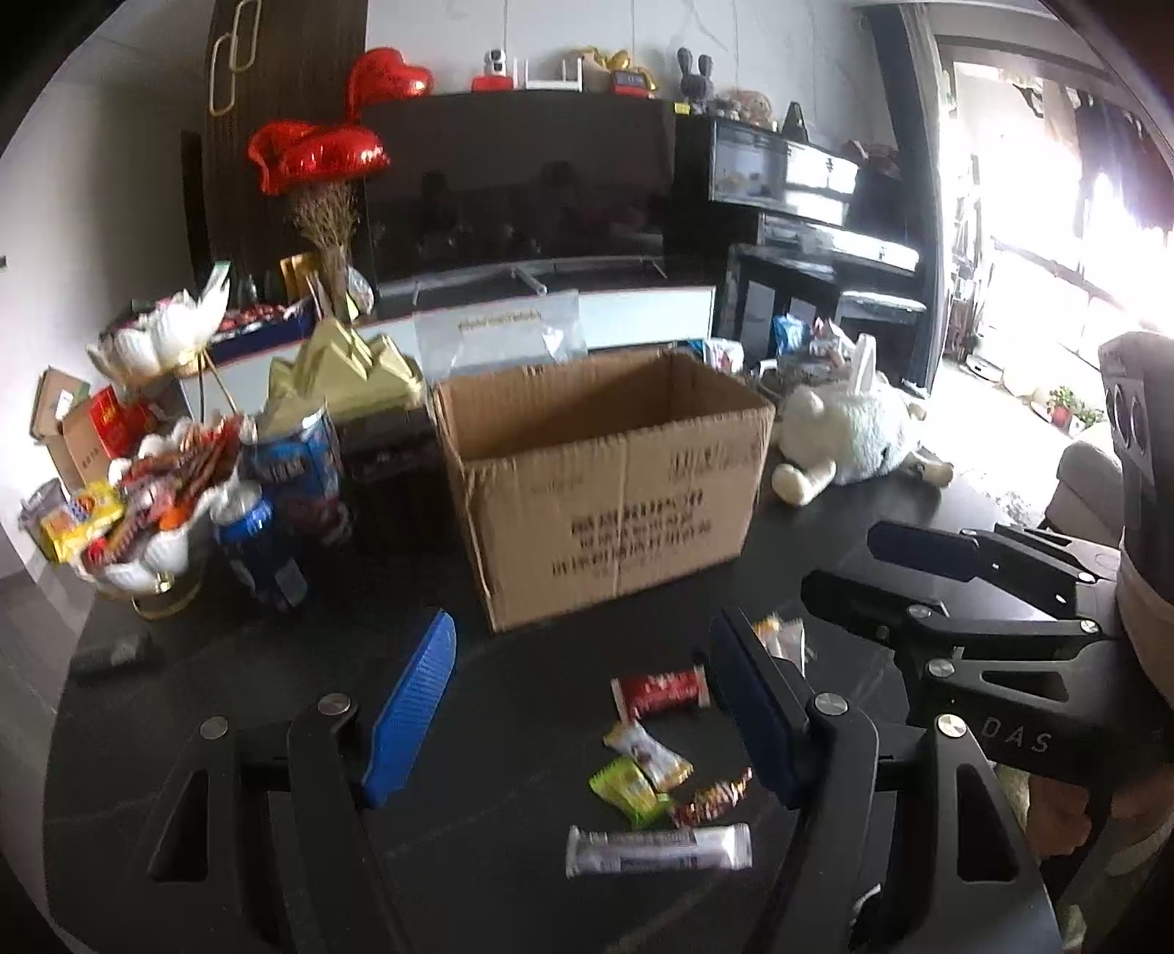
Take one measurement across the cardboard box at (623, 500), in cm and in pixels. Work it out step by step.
Physical size ~ 20.7 cm
Edges: (594, 356), (641, 589)
Apparent size = sqrt((641 - 594)**2 + (589 - 356)**2) = 238 px
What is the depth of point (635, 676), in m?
0.31
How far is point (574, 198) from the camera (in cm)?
142.2
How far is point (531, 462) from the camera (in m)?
0.26
